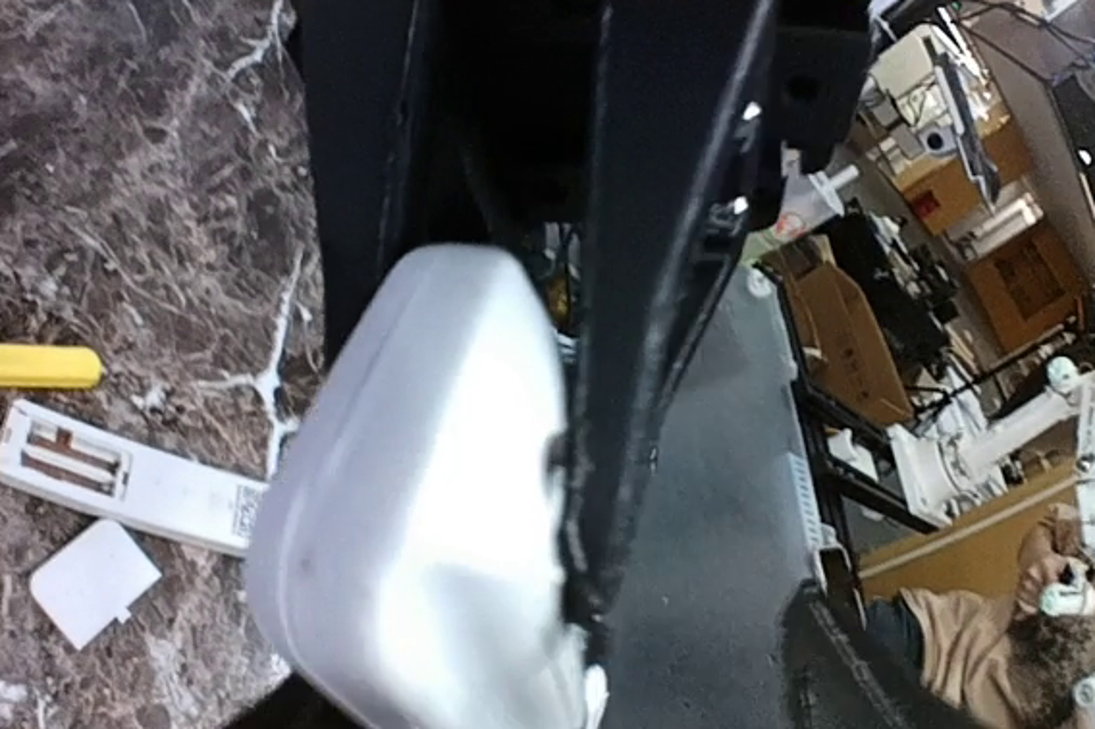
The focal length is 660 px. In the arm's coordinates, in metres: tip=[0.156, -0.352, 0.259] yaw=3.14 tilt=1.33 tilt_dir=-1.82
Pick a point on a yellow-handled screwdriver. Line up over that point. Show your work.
Yellow-handled screwdriver: at (6, 365)
Spot straight below the gripper: (201, 694)
Gap right in the image ~ -0.136 m
Gap up in the image ~ 0.099 m
Image right, in the arm's axes = (cos(yaw), sin(yaw)) = (cos(3.14), sin(3.14)) = (-1.000, 0.002)
Image up, in the arm's axes = (-sin(yaw), cos(yaw)) = (-0.002, -1.000)
Move = gap right * image right + gap up * image up = -0.136 * (-1.000, 0.002) + 0.099 * (-0.002, -1.000) = (0.136, -0.099) m
New position = tip + move = (0.156, -0.352) + (0.136, -0.099) = (0.292, -0.451) m
Length of the move = sqrt(0.136**2 + (-0.099)**2) = 0.168 m
Lined up before moving (within 0.02 m)? 0.168 >= 0.02, so no
